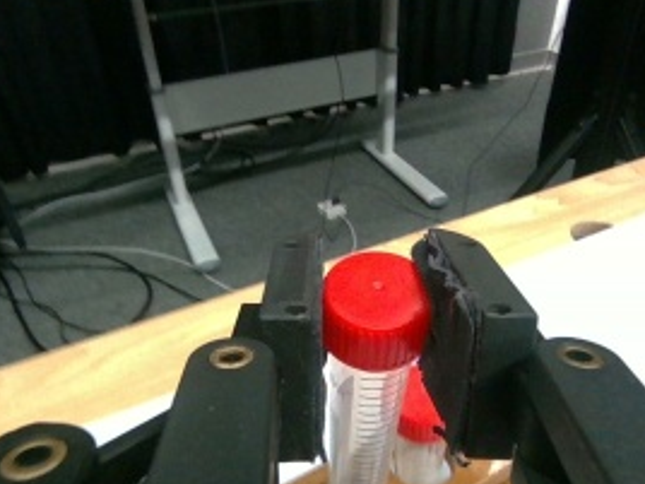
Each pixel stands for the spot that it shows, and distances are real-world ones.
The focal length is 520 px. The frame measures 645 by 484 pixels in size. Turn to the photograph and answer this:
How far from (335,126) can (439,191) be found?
0.709m

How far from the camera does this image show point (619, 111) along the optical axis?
1396 mm

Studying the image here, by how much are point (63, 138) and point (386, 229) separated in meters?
1.221

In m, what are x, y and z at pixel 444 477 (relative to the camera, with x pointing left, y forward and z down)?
(-0.041, 0.172, 0.079)

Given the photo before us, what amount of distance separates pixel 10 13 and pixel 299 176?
1.040 meters

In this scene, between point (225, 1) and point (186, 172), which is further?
point (186, 172)

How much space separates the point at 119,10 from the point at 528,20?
184.0 centimetres

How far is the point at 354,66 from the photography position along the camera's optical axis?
173.5cm

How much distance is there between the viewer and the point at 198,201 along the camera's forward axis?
1.758 m

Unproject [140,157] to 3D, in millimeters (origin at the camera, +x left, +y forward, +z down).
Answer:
(705, 2044, -327)

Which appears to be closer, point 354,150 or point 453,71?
point 354,150

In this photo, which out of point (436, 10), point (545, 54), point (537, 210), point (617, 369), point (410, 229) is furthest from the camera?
point (545, 54)

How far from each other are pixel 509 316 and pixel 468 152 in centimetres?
198.0

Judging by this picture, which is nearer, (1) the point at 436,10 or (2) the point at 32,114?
(2) the point at 32,114

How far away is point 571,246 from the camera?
42.3 centimetres

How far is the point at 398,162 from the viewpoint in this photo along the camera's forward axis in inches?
71.71

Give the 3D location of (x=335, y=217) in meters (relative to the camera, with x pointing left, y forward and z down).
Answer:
(-0.041, 1.597, -0.072)

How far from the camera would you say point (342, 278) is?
0.086 m

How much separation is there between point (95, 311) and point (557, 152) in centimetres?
132.0

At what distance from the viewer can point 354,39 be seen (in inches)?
76.82

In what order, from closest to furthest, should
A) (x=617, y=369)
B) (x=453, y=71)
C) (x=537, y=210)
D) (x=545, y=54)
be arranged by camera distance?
(x=617, y=369), (x=537, y=210), (x=453, y=71), (x=545, y=54)

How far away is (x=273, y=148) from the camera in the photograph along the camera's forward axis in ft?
6.690

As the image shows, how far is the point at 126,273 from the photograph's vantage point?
1441 millimetres
